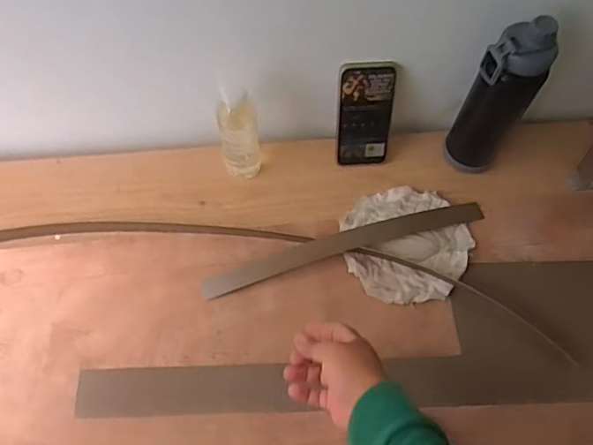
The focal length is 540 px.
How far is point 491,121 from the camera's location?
2.459 feet

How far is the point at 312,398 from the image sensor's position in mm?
590

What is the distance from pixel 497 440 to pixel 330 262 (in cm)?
30.4

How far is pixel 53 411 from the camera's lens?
66.6 cm

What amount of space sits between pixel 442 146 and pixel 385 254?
214 millimetres

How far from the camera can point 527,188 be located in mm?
817

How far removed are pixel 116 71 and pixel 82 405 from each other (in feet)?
1.889

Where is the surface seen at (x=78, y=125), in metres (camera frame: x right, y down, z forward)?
(-0.397, -0.177, 0.984)

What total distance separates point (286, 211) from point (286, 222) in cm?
2.0

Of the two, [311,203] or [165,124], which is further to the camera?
[165,124]

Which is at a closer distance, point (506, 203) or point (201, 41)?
point (506, 203)

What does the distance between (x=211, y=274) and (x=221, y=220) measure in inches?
3.50

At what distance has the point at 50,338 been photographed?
70.3 centimetres

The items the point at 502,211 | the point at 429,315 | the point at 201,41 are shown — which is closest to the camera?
the point at 429,315

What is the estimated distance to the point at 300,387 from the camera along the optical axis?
1.939 feet

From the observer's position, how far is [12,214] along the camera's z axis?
30.65 inches

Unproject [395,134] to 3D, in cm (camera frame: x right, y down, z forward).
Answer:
(15.6, -13.8, 84.4)

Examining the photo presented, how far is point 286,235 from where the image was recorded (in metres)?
0.767

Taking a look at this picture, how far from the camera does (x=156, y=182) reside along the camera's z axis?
2.694 ft

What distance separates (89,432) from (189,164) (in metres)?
0.409

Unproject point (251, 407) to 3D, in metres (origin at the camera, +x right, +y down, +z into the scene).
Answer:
(-0.061, 0.251, 0.731)

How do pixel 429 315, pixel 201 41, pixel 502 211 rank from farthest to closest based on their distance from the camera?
pixel 201 41
pixel 502 211
pixel 429 315

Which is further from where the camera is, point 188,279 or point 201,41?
point 201,41
